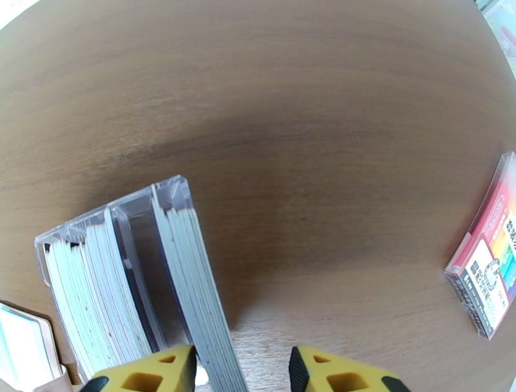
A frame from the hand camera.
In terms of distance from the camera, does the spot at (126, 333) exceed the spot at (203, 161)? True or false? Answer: false
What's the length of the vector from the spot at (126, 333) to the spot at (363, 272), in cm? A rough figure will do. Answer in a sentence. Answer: As the crow flies, the spot at (126, 333) to the spot at (363, 272) is 14 cm.
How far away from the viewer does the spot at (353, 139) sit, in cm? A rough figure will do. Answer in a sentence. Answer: The camera sees the spot at (353, 139) at a depth of 16 cm.
